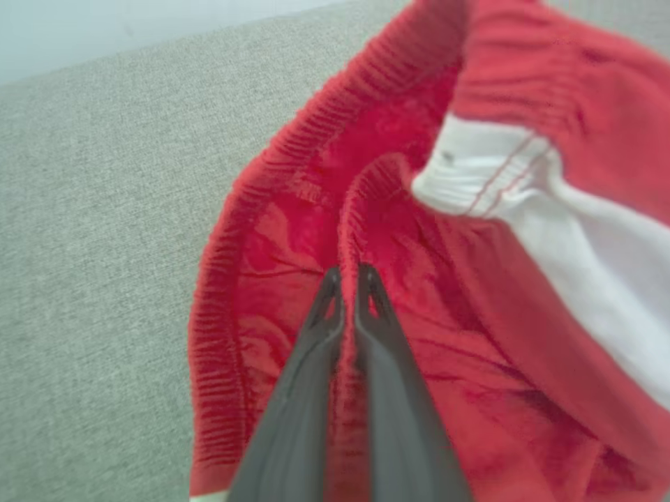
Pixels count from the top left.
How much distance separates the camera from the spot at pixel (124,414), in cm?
11.3 cm or so.

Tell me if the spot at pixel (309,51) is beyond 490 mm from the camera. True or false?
False

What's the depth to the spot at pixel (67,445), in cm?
Roughly 10.8 cm.

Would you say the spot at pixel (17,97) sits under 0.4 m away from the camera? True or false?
True

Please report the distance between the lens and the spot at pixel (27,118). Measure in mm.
Its depth is about 176 mm.

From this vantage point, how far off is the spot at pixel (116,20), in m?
0.317 m.

